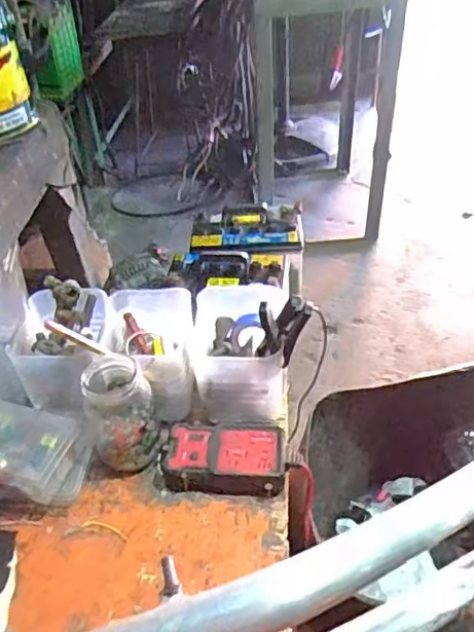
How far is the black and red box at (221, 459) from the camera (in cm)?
53.3
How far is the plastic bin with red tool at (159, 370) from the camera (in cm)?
60.3
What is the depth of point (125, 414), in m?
0.513
